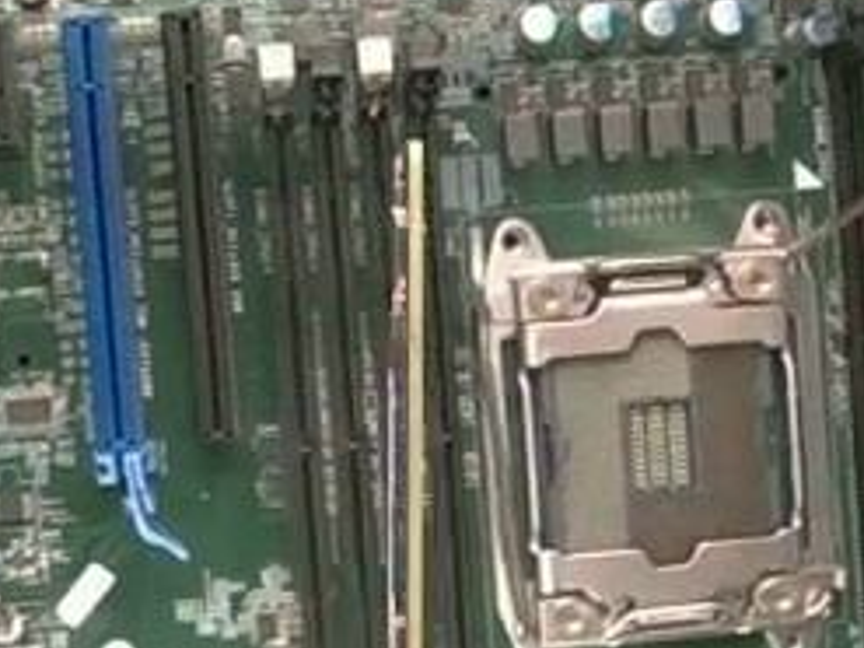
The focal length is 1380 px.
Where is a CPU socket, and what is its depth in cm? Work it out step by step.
Pixel: (655, 450)
Edge pixels: (638, 255), (673, 639)
Size in the image = sqrt((673 - 638)^2 + (639 - 255)^2) = 386 px
Real size ≈ 8.4 cm
Depth = focal length * real size / size in the image = 1380 * 8.4 / 386 = 30.0 cm
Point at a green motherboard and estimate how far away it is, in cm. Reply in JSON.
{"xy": [75, 99], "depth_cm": 28.9}
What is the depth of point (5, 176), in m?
0.295
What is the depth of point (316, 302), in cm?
29.8
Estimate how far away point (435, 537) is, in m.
0.302
